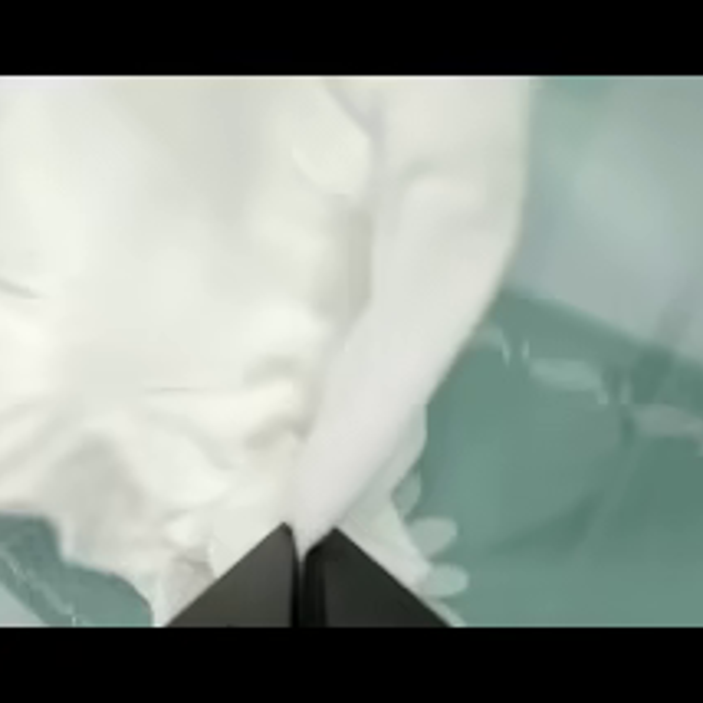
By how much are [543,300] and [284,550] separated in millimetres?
135

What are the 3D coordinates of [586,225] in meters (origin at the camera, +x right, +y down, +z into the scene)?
(0.073, -0.039, 0.244)

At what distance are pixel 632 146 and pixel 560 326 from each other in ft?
0.190

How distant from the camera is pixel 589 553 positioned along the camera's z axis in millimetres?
262

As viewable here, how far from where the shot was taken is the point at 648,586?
0.842ft

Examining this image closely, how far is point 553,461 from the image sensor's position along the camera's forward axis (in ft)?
0.865

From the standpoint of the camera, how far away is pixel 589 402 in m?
0.255

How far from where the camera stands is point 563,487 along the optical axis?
0.865 feet

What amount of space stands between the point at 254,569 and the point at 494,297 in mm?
145

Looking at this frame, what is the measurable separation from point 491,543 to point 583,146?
0.458ft

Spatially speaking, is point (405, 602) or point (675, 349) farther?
point (675, 349)

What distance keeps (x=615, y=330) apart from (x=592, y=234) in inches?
1.21

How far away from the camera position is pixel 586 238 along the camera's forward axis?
245 mm

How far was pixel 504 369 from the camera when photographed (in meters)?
0.266

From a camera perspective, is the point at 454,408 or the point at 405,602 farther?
the point at 454,408

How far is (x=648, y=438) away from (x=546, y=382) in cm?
3.6

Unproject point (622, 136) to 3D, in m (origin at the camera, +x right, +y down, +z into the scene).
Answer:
(0.079, -0.063, 0.231)

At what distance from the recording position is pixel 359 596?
0.142 m

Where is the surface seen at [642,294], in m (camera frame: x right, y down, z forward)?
(0.089, -0.017, 0.240)

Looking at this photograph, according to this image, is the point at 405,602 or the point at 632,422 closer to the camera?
the point at 405,602

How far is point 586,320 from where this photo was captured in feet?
0.823
